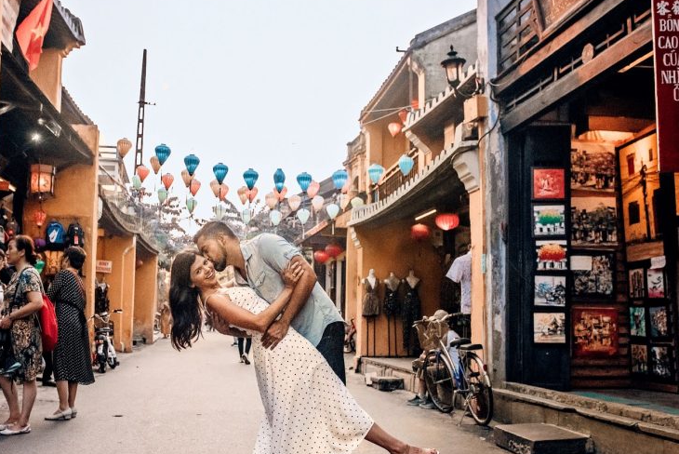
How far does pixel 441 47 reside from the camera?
17265mm

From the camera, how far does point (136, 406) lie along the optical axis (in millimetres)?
7897

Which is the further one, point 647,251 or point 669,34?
point 647,251

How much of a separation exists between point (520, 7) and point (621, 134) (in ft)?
7.22

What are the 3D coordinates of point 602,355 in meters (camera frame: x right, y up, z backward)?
(3.26, -1.61, -8.10)

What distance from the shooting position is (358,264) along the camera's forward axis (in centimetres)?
1575

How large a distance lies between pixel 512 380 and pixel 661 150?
405 centimetres

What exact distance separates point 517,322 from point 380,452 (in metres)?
2.91

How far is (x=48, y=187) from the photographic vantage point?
12631mm

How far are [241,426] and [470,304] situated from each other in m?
3.97

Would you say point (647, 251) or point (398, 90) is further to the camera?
point (398, 90)

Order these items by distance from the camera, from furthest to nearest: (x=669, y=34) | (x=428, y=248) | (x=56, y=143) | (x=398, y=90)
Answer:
(x=398, y=90) → (x=428, y=248) → (x=56, y=143) → (x=669, y=34)

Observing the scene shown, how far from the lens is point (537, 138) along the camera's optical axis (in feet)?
26.0

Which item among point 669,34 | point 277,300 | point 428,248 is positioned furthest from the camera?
point 428,248

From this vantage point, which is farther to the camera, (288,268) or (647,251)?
(647,251)

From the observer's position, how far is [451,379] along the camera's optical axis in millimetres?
8221

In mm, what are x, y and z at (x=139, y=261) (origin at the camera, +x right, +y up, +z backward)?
(-7768, -1357, -24164)

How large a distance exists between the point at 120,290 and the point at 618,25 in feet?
52.1

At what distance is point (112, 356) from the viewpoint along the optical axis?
44.3 feet

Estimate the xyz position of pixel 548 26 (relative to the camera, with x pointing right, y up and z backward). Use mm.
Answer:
(2253, 2168, -7214)

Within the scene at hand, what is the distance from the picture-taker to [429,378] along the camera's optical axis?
872 cm

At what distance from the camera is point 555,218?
7.72 m

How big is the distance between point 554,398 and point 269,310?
4504 millimetres
